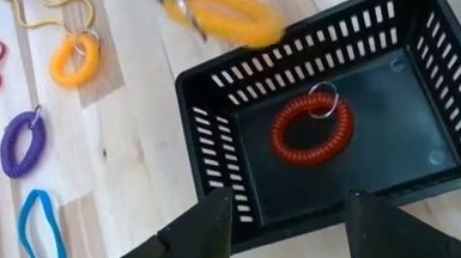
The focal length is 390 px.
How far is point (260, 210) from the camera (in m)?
0.253
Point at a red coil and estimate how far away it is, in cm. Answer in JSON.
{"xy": [314, 103], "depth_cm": 25.4}
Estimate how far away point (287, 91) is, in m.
0.266
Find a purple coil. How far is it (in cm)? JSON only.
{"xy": [29, 121], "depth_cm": 34.4}
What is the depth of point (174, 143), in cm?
29.2
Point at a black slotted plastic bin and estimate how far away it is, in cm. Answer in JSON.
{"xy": [383, 45], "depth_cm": 24.5}
